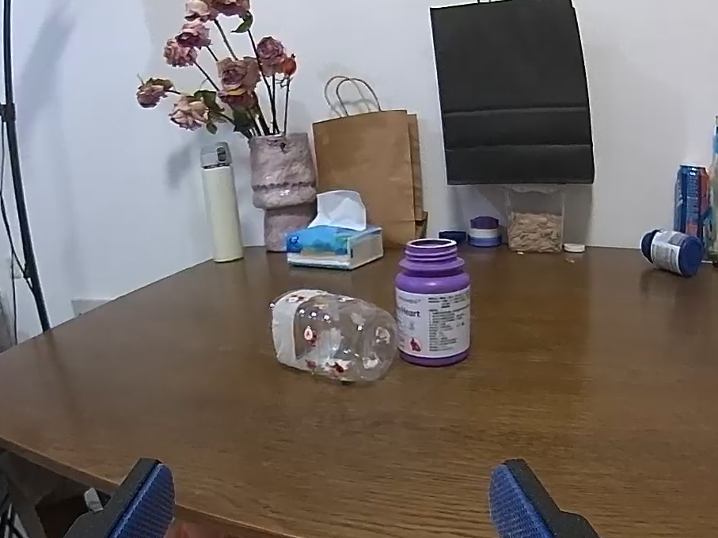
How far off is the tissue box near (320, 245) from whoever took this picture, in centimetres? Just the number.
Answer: 77.0
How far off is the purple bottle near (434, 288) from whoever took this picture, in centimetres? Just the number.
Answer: 37.4
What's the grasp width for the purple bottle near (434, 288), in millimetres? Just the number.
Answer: 59
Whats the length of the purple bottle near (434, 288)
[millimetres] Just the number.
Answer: 103
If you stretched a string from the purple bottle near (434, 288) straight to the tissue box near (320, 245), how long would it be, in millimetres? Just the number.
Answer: 420
